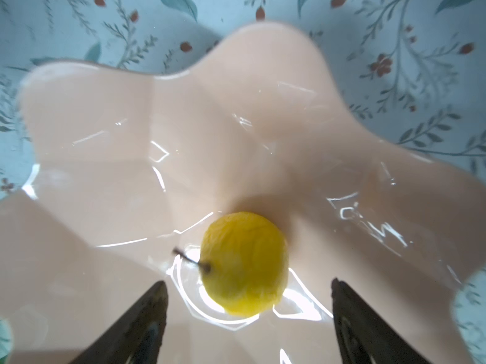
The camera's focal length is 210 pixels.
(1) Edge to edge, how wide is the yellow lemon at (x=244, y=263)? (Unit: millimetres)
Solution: 50 mm
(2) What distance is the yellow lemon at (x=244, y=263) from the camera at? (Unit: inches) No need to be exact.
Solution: 4 in
